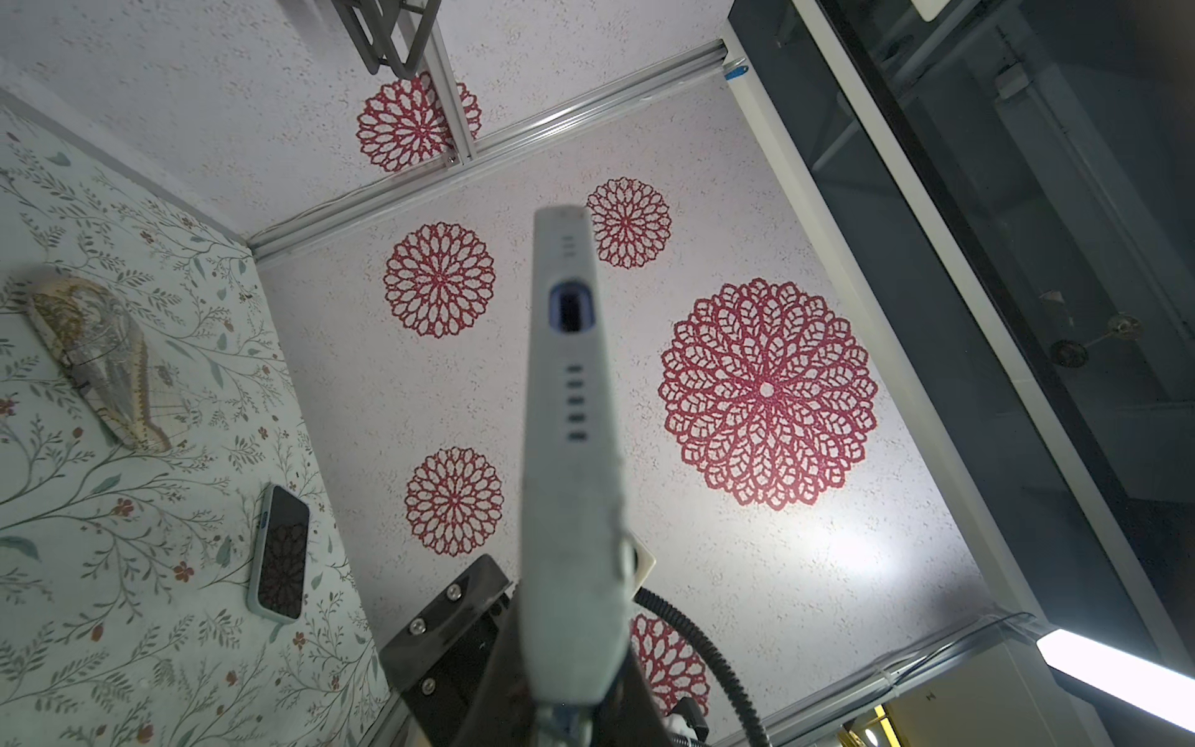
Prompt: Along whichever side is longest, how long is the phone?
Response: about 14.6 cm

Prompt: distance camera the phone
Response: about 49.3 cm

